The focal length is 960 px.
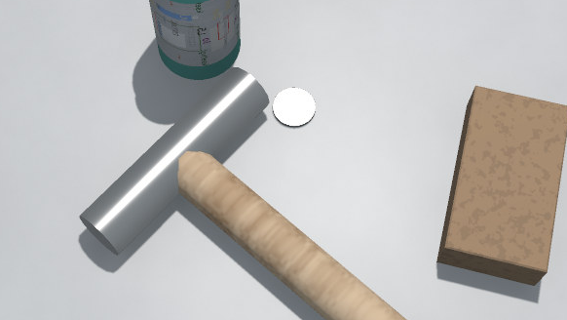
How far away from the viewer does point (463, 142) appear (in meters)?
0.483

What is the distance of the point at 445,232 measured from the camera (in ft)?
1.526

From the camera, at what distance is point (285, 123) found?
50.2 centimetres

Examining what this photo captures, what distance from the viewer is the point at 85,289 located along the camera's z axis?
1.526ft

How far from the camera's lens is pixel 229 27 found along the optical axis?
0.481 m

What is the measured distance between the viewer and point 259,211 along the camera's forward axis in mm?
457

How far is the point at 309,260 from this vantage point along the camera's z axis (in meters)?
0.447

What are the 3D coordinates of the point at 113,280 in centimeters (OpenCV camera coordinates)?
(-8.4, 5.9, 46.7)

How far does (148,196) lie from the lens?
46.0 centimetres

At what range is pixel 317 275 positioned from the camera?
44.5cm
